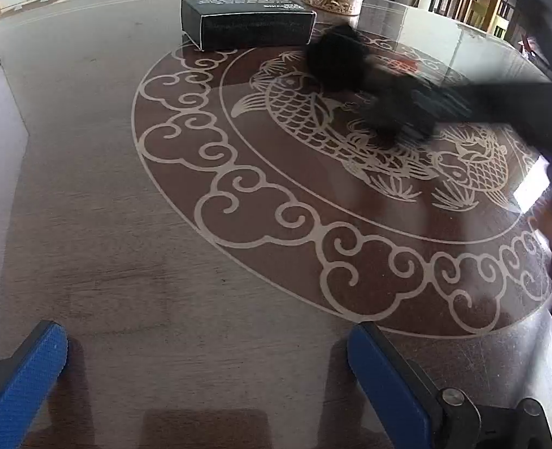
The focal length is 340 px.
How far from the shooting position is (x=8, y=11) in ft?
5.239

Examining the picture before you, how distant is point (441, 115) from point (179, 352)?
188mm

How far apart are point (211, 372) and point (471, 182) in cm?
19.4

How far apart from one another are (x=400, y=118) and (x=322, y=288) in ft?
0.410

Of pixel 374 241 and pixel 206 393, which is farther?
pixel 374 241

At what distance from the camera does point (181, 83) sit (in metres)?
0.207

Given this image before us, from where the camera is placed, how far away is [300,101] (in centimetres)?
21.2

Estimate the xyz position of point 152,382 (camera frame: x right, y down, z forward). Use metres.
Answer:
(-0.040, 0.054, 0.099)

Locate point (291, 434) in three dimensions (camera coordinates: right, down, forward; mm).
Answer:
(9, 70, 98)

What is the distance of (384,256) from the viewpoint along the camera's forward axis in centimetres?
14.8

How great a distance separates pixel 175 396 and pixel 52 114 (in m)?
0.186

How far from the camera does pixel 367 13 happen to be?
1.302 feet

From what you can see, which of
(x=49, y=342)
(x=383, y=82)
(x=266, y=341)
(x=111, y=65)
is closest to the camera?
(x=49, y=342)

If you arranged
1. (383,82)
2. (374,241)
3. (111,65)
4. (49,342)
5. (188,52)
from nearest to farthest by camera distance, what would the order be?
(49,342) → (374,241) → (383,82) → (111,65) → (188,52)

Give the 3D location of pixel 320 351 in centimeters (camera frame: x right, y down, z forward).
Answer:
(1.8, 4.6, 11.7)

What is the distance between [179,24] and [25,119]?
7.20 inches

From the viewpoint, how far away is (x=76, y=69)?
21.0 centimetres

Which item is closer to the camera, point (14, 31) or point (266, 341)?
point (266, 341)

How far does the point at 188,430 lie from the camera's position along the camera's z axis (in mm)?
92

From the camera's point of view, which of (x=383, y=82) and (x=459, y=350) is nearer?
(x=459, y=350)

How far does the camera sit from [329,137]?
193mm

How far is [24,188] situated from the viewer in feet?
0.447

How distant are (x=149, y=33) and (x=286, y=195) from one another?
0.224 meters
